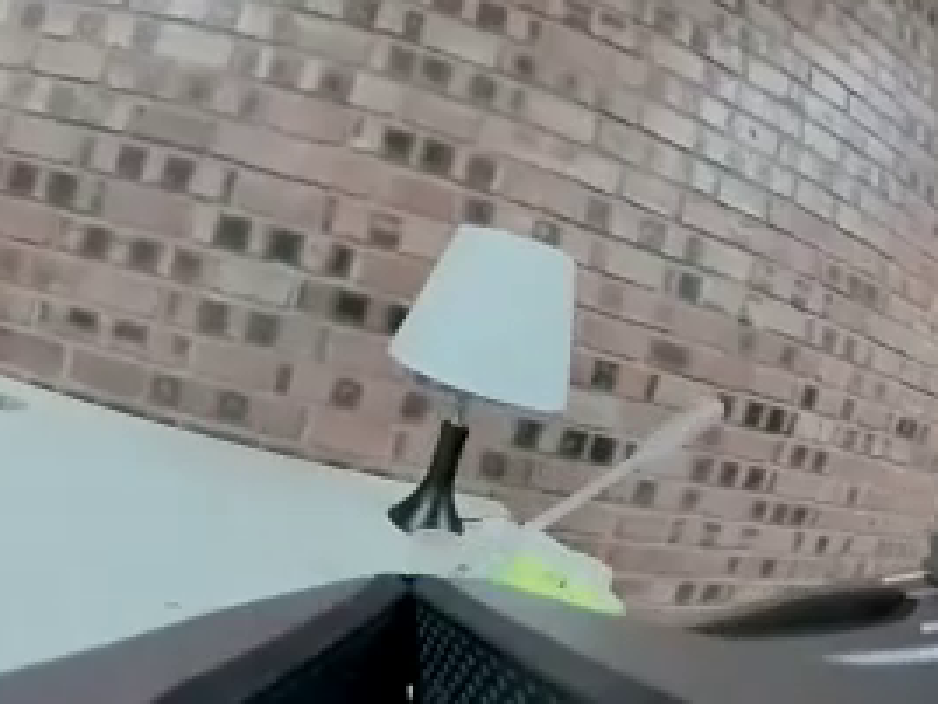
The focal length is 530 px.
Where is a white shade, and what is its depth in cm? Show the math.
Location: (491, 320)
Edge pixels: (472, 393), (517, 238)
Size in the image = sqrt((517 - 472)^2 + (393 - 238)^2) = 161 px
True size: about 16.6 cm
Distance = focal length * true size / size in the image = 530 * 16.6 / 161 = 54.6 cm
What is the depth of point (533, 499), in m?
0.81
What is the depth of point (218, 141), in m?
0.69
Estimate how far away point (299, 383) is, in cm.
73.8
